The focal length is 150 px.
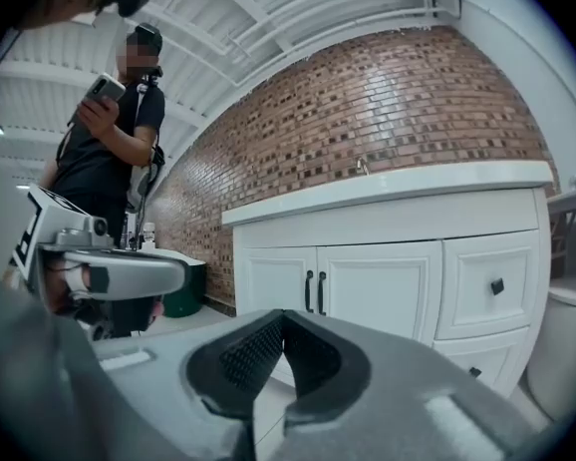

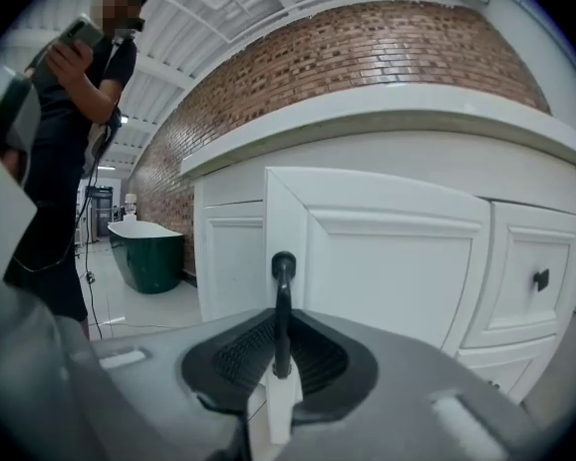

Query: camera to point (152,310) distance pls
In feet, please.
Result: 2.6
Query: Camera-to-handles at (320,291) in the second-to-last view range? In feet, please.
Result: 1.2
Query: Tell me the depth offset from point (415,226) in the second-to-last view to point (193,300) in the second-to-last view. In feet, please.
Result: 3.3
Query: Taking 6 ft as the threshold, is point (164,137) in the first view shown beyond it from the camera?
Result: yep
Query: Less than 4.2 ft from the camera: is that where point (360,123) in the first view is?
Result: yep
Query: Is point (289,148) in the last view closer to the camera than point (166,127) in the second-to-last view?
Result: yep
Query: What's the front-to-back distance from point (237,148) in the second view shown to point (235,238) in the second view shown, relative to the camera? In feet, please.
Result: 0.2
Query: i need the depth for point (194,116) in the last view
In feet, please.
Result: 4.2
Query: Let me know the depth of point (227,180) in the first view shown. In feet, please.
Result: 4.6
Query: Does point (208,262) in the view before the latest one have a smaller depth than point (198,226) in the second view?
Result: nope
